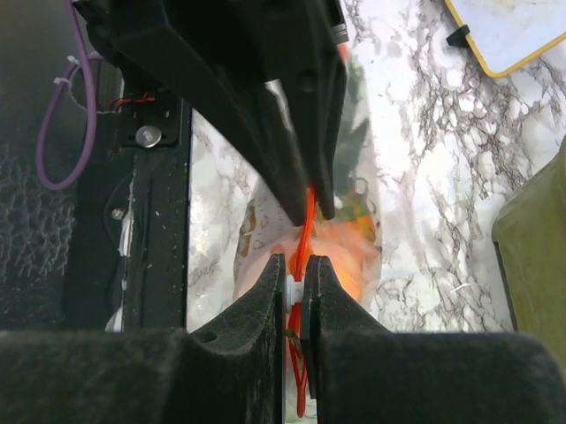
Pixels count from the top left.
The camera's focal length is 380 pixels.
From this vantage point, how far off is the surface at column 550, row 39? 16.9 in
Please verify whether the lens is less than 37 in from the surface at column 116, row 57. Yes
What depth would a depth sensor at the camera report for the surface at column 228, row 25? 5.4 in
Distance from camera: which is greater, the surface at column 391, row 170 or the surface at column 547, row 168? The surface at column 391, row 170
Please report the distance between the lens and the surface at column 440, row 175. 18.0 in
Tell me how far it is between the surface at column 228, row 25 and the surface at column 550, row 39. 18.5 in
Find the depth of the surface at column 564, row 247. 11.2 in
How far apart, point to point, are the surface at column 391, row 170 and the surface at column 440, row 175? 2.4 in
